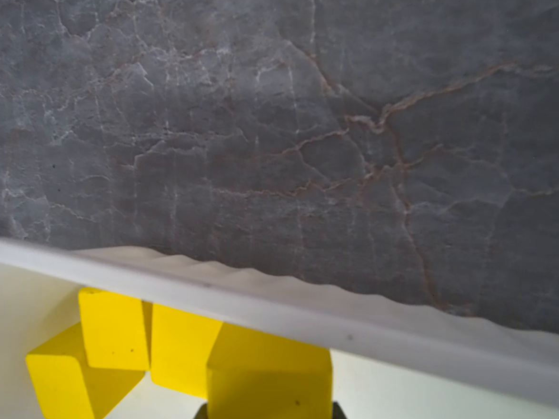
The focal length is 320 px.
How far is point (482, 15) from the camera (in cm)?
10.0
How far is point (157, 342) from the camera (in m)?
0.110
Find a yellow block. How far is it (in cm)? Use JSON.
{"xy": [80, 392], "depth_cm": 12.6}
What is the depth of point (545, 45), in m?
0.095
